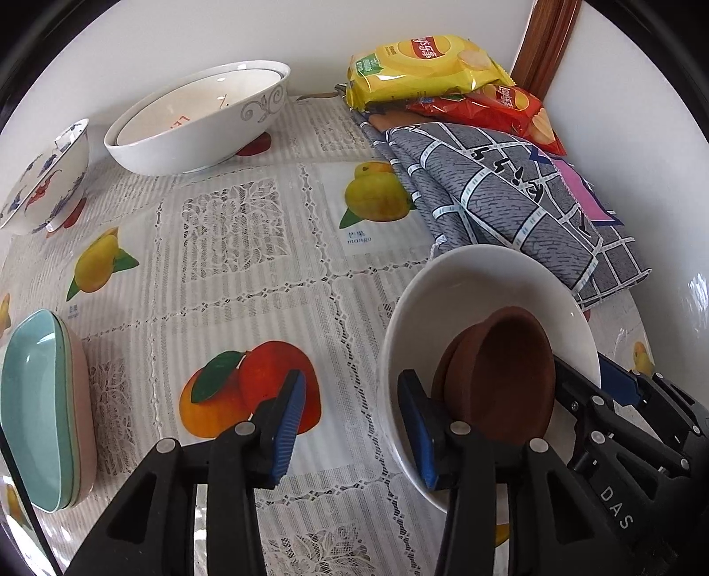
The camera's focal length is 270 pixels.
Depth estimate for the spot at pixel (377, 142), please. 22.7 cm
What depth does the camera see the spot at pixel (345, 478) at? 12.3 cm
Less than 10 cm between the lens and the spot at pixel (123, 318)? No
